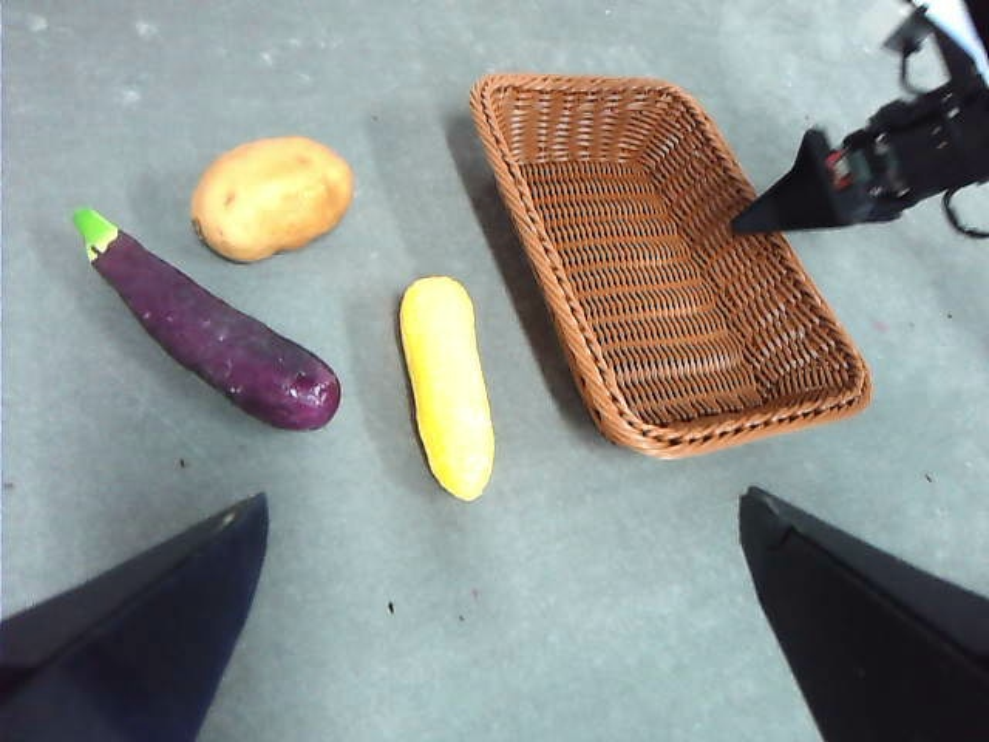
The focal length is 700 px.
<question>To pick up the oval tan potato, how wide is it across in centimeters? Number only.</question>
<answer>6.2</answer>
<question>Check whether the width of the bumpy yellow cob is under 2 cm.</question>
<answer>nope</answer>
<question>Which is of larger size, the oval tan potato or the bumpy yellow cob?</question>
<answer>bumpy yellow cob</answer>
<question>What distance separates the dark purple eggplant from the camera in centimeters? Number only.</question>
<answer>35.1</answer>
